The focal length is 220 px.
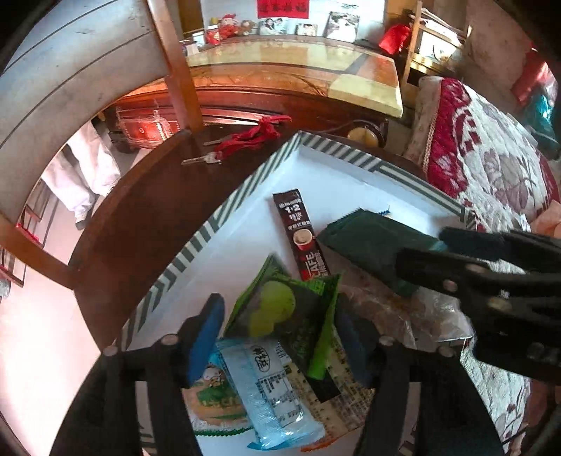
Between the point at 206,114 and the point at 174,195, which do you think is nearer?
the point at 174,195

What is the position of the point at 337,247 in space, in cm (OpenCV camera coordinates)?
(4.6, 0.4, 16.2)

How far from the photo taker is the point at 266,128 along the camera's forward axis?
0.870 ft

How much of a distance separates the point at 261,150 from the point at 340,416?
0.289m

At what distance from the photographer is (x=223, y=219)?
0.179 meters

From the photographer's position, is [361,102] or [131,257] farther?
[361,102]

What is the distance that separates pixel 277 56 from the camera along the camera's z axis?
0.526 m

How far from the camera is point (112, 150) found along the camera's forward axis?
98.9 cm

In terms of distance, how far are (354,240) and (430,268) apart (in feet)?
0.252

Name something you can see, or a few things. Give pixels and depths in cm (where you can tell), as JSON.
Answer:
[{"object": "brown coffee stick", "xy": [302, 232], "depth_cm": 18.5}, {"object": "bright green lime packet", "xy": [291, 316], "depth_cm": 10.5}, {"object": "light blue packet", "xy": [270, 386], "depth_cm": 9.7}, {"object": "dark round wooden table", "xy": [147, 218], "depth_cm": 22.0}, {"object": "dark green packet", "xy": [368, 242]}]

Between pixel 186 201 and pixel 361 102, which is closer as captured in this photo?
pixel 186 201

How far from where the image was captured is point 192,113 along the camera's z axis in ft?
0.948

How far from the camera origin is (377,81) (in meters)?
0.408

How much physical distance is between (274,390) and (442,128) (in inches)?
19.19

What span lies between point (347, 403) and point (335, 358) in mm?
33

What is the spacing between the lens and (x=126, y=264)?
191 millimetres

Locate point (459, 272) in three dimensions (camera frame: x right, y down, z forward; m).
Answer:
(0.075, 0.013, 0.064)

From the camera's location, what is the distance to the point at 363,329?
3.21 inches
